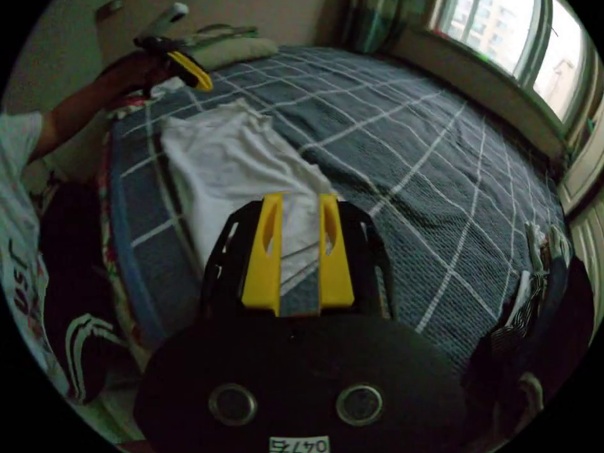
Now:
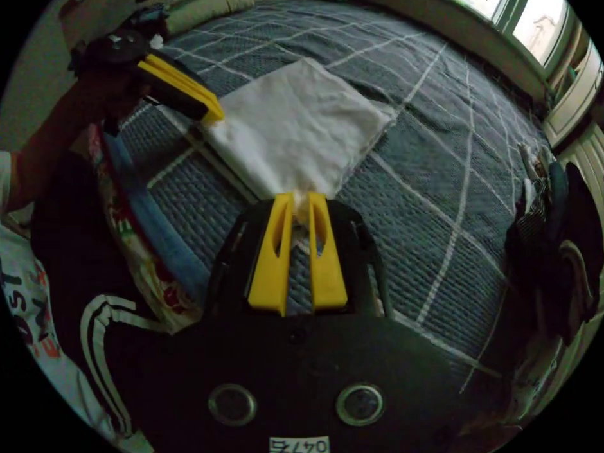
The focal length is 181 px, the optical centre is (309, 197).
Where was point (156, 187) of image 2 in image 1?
[139, 248]
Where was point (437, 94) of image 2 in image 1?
[440, 174]
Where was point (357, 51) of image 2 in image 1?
[359, 122]
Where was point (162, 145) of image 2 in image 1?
[150, 209]
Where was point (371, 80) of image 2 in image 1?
[362, 164]
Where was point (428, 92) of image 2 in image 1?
[429, 173]
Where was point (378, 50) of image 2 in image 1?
[384, 120]
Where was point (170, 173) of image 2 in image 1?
[151, 239]
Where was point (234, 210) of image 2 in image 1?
[189, 290]
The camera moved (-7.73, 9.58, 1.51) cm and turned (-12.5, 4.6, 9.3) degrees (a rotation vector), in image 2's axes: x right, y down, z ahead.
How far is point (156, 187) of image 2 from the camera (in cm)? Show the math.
In image 1: (139, 248)
Lens distortion: too large to triangulate
Depth by eye: about 19.1 cm
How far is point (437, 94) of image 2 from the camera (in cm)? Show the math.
In image 1: (440, 174)
Lens distortion: too large to triangulate
Depth by eye: about 40.4 cm
